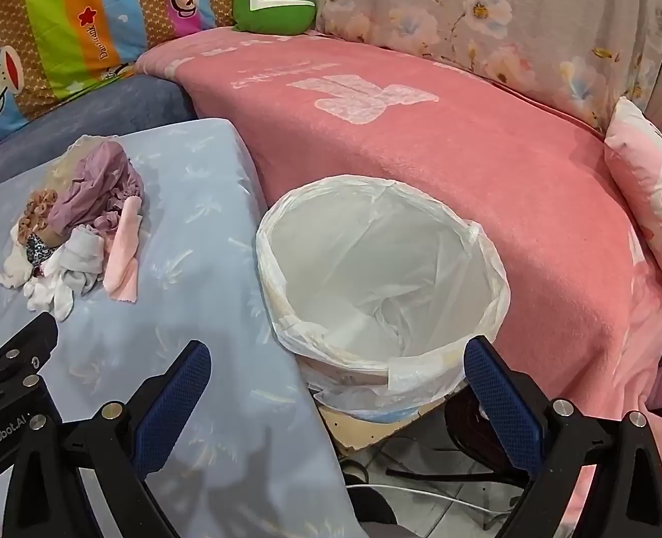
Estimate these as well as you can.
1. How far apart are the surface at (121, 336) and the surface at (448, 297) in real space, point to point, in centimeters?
Around 36.4 cm
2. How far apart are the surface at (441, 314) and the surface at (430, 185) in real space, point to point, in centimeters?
Around 16.3 cm
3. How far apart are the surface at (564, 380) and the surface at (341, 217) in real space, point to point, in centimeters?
Around 37.5 cm
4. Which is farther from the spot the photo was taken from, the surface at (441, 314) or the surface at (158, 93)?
The surface at (158, 93)
